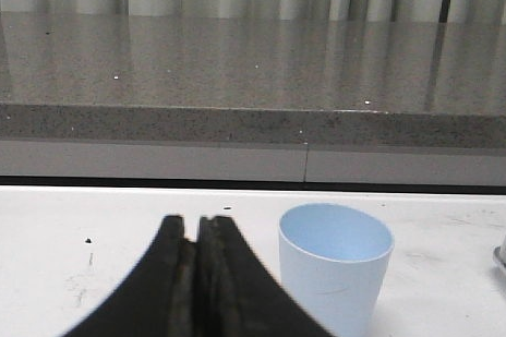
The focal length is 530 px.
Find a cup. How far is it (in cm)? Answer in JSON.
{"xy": [334, 269], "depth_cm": 33.3}
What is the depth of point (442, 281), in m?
0.450
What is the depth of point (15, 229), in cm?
51.1
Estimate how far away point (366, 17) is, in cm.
117.6
